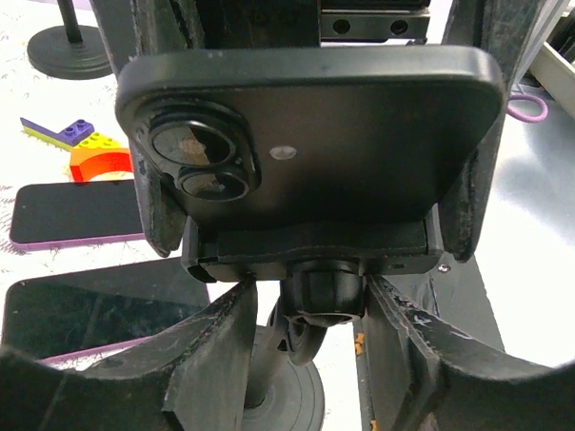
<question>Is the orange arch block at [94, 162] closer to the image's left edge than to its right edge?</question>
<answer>yes</answer>
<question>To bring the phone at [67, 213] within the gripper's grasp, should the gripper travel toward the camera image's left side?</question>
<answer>yes</answer>
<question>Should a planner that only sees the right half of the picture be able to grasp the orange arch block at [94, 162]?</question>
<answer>no</answer>
